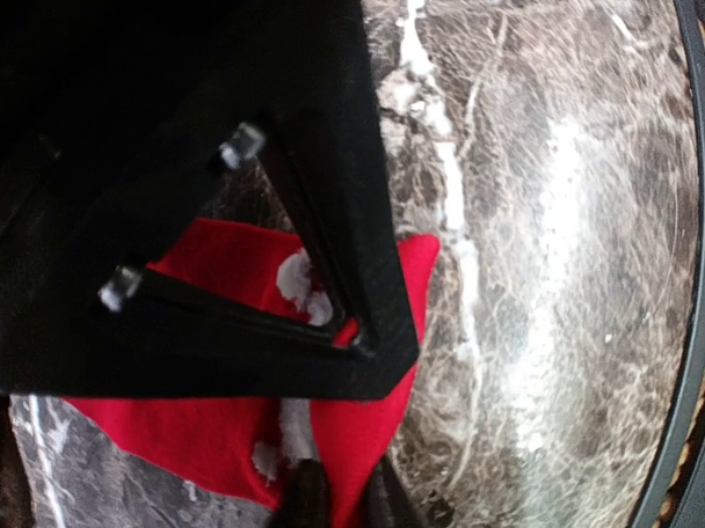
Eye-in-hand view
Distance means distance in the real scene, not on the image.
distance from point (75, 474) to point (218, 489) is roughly 7.6 cm
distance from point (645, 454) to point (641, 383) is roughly 2.2 cm
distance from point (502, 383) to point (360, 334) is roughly 4.5 cm
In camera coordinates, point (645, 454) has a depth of 8.5 cm.
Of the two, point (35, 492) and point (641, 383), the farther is point (35, 492).
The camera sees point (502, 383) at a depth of 9.5 cm.
